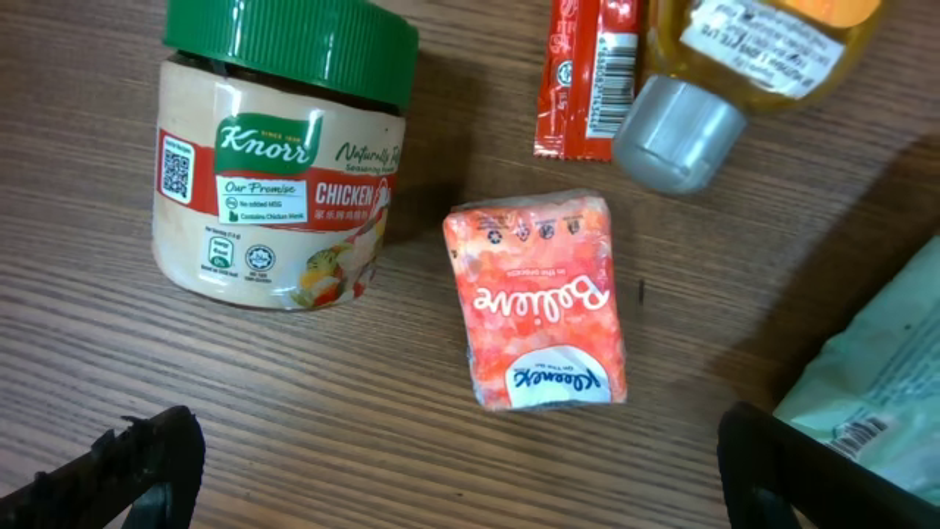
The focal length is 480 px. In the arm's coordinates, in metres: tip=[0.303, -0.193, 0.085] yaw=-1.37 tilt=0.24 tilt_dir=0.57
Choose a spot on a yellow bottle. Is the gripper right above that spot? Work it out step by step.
Yellow bottle: pixel (752, 56)
Going straight down, the gripper lands at: (484, 329)
Offset right in the picture ≈ 0.067 m
Offset up in the picture ≈ 0.080 m
Picture right, in the arm's axes = (cos(yaw), sin(yaw)) = (cos(-1.37), sin(-1.37)) = (0.199, -0.980)
Picture up, in the arm's axes = (-sin(yaw), cos(yaw)) = (0.980, 0.199)
Move = offset right * picture right + offset up * picture up = 0.067 * (0.199, -0.980) + 0.080 * (0.980, 0.199) = (0.092, -0.050) m
New position = tip + move = (0.303, -0.193) + (0.092, -0.050) = (0.395, -0.243) m
Distance to move = sqrt(0.092^2 + (-0.050)^2) = 0.105 m
Lined up (within 0.02 m)? 0.105 >= 0.02, so no
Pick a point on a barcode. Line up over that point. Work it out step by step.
Barcode: pixel (614, 60)
Going straight down, the gripper lands at: (484, 329)
Offset right in the picture ≈ 0.040 m
Offset up in the picture ≈ 0.084 m
Picture right, in the arm's axes = (cos(yaw), sin(yaw)) = (cos(-1.37), sin(-1.37)) = (0.199, -0.980)
Picture up, in the arm's axes = (-sin(yaw), cos(yaw)) = (0.980, 0.199)
Move = offset right * picture right + offset up * picture up = 0.040 * (0.199, -0.980) + 0.084 * (0.980, 0.199) = (0.090, -0.022) m
New position = tip + move = (0.303, -0.193) + (0.090, -0.022) = (0.393, -0.215) m
Distance to move = sqrt(0.090^2 + (-0.022)^2) = 0.093 m
Lined up to begin with (within 0.02 m)? 0.093 >= 0.02, so no
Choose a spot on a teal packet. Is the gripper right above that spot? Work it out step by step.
Teal packet: pixel (859, 403)
Going straight down, the gripper lands at: (484, 329)
Offset right in the picture ≈ 0.125 m
Offset up in the picture ≈ -0.026 m
Picture right, in the arm's axes = (cos(yaw), sin(yaw)) = (cos(-1.37), sin(-1.37)) = (0.199, -0.980)
Picture up, in the arm's axes = (-sin(yaw), cos(yaw)) = (0.980, 0.199)
Move = offset right * picture right + offset up * picture up = 0.125 * (0.199, -0.980) + (-0.026) * (0.980, 0.199) = (-0.001, -0.128) m
New position = tip + move = (0.303, -0.193) + (-0.001, -0.128) = (0.302, -0.321) m
Distance to move = sqrt((-0.001)^2 + (-0.128)^2) = 0.128 m
Lined up (within 0.02 m)? 0.128 >= 0.02, so no
